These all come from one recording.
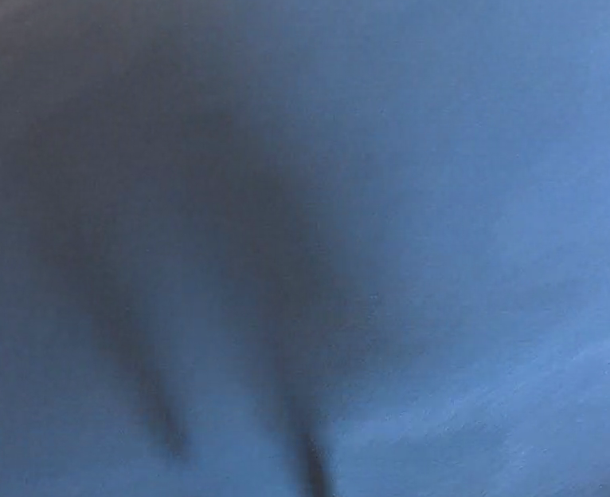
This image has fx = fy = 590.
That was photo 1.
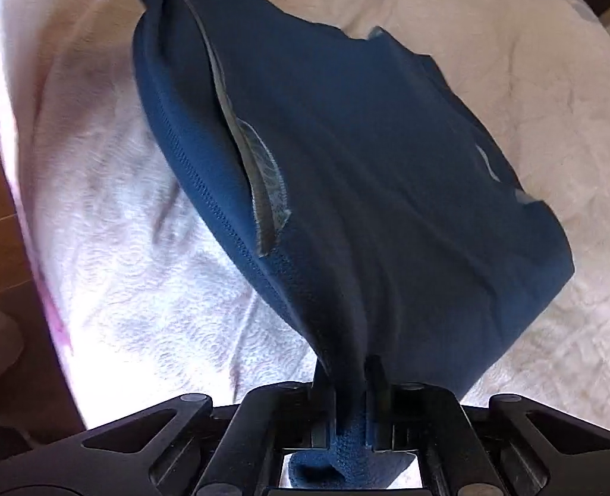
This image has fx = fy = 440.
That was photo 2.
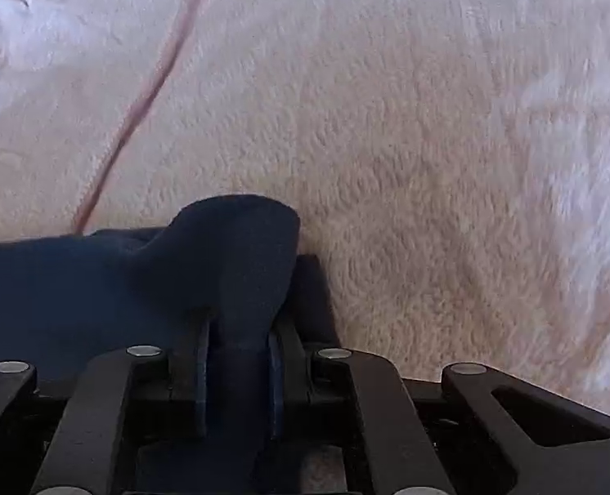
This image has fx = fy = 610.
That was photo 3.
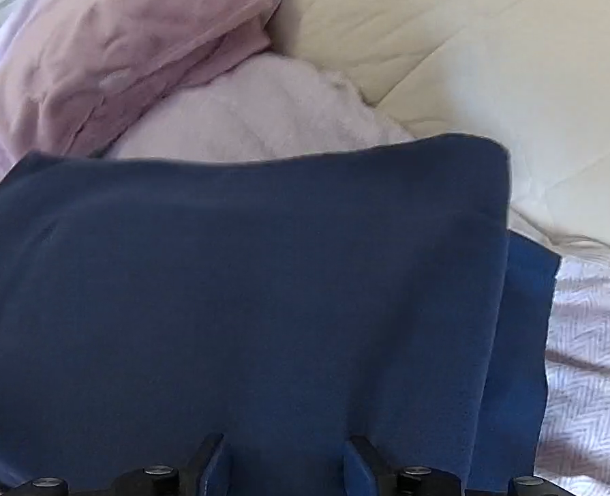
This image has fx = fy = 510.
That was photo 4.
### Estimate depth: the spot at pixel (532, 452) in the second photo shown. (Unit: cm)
That's 6.1 cm.

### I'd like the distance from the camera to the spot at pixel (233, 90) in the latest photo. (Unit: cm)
53.0 cm or so.

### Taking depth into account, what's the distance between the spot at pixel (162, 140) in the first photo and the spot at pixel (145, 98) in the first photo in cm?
~2.0 cm

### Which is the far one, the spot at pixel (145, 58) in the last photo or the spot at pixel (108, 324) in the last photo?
I'd go with the spot at pixel (145, 58) in the last photo.

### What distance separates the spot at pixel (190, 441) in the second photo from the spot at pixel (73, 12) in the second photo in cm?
37.1 cm

